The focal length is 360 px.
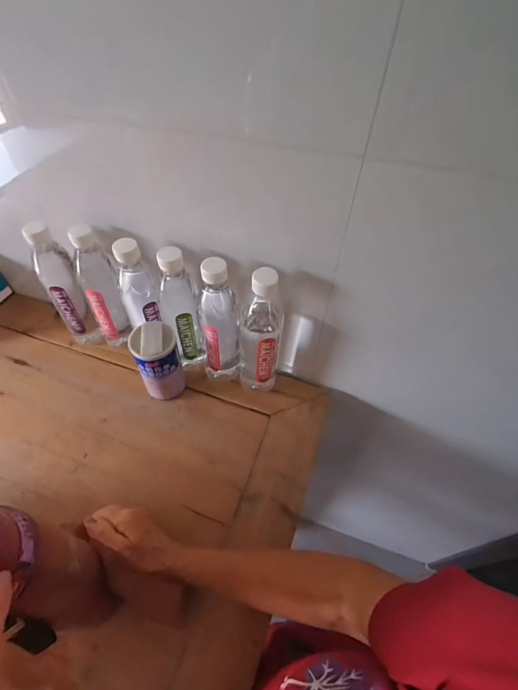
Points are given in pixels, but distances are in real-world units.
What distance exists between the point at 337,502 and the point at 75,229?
957mm

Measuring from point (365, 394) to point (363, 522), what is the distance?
0.688 meters

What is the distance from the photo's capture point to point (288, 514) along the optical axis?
18.60 inches

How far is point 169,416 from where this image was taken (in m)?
0.552

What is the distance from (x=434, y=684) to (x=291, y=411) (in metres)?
0.371

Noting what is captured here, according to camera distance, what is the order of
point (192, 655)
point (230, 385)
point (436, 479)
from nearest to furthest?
point (192, 655), point (230, 385), point (436, 479)

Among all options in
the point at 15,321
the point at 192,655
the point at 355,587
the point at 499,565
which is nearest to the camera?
the point at 355,587

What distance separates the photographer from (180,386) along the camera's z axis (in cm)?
56.6

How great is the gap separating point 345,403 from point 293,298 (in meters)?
0.271

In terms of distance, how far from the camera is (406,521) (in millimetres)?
988

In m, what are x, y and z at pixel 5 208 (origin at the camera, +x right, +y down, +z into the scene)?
(-0.512, -0.273, 0.706)

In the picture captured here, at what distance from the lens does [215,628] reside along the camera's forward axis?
0.385m

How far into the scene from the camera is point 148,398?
0.565 meters

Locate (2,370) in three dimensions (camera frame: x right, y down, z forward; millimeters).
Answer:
(-440, 45, 590)

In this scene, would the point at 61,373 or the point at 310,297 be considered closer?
the point at 310,297

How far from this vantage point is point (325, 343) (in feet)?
1.726

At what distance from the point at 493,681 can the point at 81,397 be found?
0.571 metres

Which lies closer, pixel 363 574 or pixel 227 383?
pixel 363 574

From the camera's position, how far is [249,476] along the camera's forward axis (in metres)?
0.497

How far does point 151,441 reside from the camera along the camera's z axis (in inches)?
20.67

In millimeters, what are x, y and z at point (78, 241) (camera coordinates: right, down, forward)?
(-242, -137, 471)

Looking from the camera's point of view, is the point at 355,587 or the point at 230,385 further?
the point at 230,385

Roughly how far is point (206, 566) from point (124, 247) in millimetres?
385
